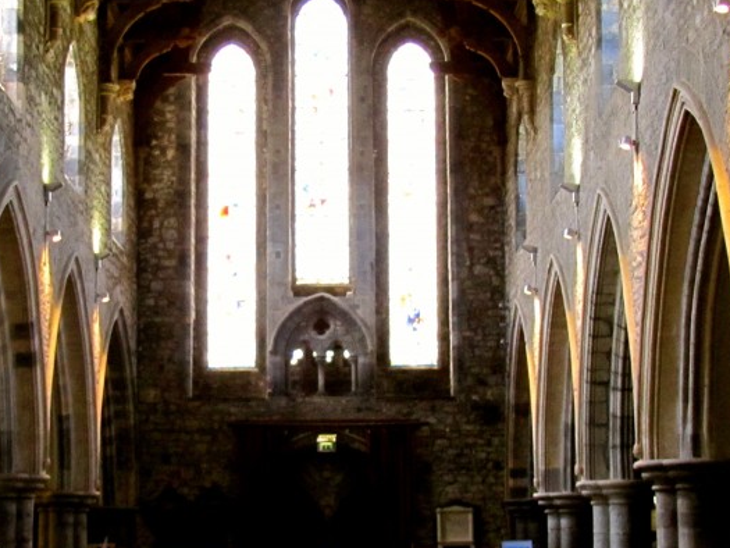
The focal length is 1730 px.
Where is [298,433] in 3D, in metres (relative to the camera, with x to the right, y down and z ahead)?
(-1.24, 2.95, 32.07)

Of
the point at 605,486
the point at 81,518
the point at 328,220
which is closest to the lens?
the point at 605,486

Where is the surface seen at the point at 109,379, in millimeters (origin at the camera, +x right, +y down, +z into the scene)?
(-4605, 1890, 31041)

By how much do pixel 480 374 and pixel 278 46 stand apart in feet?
23.8

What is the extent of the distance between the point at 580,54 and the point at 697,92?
783cm

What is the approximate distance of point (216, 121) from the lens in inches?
1291

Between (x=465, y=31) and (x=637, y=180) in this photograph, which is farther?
(x=465, y=31)

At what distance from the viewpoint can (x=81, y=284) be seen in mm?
26843

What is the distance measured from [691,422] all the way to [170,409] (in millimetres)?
15132

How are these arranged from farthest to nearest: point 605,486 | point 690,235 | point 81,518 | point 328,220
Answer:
point 328,220
point 81,518
point 605,486
point 690,235

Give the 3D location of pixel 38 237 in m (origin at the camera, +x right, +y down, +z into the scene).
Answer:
(-4.44, -0.50, 23.44)

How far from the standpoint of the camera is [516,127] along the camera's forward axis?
3138cm

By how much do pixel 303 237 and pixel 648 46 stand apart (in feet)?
46.1

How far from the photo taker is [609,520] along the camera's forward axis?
23.5m

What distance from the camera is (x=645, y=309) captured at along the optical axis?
19027 millimetres

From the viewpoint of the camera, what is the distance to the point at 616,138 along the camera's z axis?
21.0m

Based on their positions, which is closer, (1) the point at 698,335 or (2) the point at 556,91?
(1) the point at 698,335

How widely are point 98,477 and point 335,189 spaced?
25.2 feet

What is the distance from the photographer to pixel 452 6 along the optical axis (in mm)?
31921

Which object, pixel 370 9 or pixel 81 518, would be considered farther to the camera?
pixel 370 9

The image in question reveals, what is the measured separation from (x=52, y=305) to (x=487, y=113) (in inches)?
437

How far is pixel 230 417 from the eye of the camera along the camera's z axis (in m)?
31.9

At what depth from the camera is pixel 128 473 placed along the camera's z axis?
103 feet
